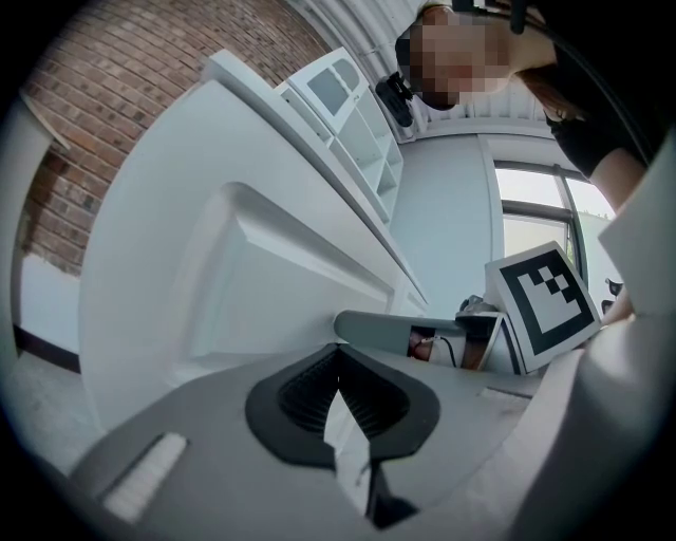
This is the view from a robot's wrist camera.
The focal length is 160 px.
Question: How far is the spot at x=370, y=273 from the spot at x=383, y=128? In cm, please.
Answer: It's about 133.3 cm.

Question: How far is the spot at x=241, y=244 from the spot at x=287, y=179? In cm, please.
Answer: It's about 5.2 cm.

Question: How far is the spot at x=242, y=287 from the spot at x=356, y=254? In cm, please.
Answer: It's about 11.6 cm.

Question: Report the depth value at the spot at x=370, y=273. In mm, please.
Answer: Maybe 203 mm.

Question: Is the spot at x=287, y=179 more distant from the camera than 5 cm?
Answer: yep

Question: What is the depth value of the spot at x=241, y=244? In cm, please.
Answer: Around 8.7 cm.

